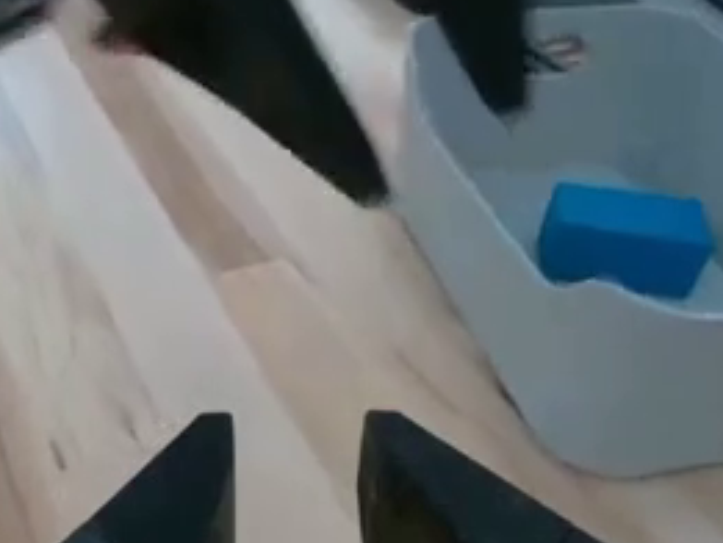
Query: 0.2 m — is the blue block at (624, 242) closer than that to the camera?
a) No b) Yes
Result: a
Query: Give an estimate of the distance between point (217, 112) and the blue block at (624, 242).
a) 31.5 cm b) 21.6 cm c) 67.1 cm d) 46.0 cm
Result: b
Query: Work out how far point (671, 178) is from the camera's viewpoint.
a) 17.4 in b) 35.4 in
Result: a
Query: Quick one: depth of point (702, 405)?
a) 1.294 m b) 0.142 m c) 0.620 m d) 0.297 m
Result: d
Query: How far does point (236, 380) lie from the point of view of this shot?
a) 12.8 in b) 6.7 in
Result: a
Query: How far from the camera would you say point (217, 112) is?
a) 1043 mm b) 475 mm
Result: b
